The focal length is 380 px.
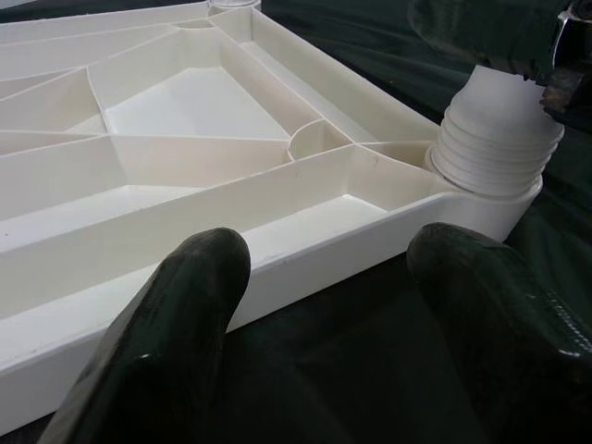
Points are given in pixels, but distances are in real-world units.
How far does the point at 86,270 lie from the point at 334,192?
11.9 cm

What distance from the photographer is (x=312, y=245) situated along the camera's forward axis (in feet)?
0.444

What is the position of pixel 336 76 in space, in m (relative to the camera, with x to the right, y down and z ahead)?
(0.030, -0.105, 0.270)

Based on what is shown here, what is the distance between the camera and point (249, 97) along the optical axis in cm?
28.5

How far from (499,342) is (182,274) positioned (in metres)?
0.057

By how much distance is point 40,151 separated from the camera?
0.178 m

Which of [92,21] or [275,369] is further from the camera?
[92,21]

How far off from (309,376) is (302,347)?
1.2 cm

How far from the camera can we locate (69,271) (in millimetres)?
149

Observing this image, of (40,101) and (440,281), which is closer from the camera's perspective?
(440,281)

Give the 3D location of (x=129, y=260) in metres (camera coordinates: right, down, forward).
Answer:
(-0.070, 0.016, 0.160)

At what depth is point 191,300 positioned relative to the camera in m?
0.066

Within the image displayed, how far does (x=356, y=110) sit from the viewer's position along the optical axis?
260 mm

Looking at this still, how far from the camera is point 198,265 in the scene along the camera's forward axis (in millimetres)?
74

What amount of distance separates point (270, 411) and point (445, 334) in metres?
0.075

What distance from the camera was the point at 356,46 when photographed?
0.348 meters

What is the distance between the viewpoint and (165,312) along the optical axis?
6.2 centimetres

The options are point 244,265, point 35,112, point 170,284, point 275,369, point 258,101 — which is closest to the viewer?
point 170,284

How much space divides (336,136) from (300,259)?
8.7 centimetres

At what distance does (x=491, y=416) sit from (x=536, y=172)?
124 mm

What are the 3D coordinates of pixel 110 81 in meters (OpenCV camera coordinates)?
(-0.128, -0.099, 0.263)

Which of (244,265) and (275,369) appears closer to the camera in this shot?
(244,265)

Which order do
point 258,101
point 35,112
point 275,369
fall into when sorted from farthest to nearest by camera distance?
point 258,101 → point 35,112 → point 275,369
